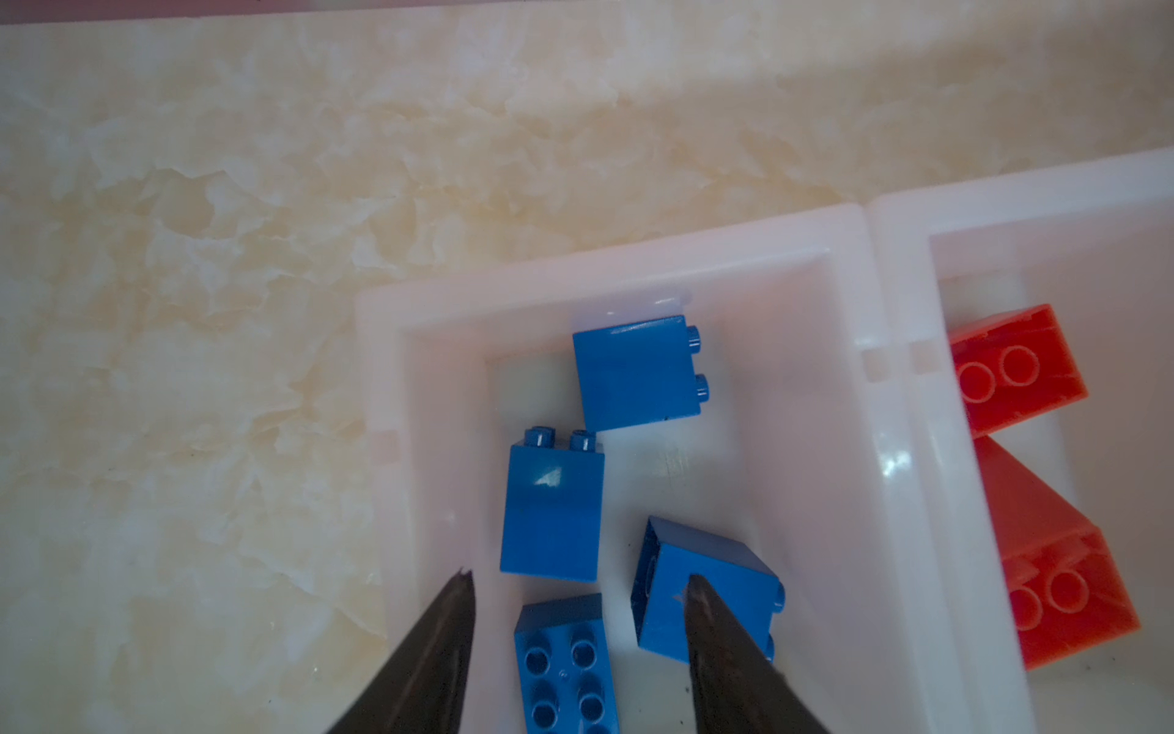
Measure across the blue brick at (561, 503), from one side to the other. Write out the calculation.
True size ≈ 3.1 cm
Edges: (506, 499), (601, 507)
Size in pixels = √((601 − 506)² + (507 − 499)²) = 95 px
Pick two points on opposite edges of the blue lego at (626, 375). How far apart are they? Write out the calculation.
True size ≈ 3.7 cm
Edges: (579, 383), (692, 364)
Size in pixels = √((692 − 579)² + (383 − 364)²) = 115 px
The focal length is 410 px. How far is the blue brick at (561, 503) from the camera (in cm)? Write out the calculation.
Depth = focal length × true size ÷ size in pixels = 410 × 3.1 ÷ 95 = 13.4 cm
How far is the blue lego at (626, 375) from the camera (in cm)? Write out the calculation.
Depth = focal length × true size ÷ size in pixels = 410 × 3.7 ÷ 115 = 13.2 cm
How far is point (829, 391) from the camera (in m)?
0.106
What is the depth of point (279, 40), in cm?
18.8
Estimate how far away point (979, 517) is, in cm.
8.5
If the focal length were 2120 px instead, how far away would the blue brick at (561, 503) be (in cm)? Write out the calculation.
Depth = focal length × true size ÷ size in pixels = 2120 × 3.1 ÷ 95 = 69.2 cm
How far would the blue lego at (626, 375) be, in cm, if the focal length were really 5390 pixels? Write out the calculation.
Depth = focal length × true size ÷ size in pixels = 5390 × 3.7 ÷ 115 = 173.4 cm
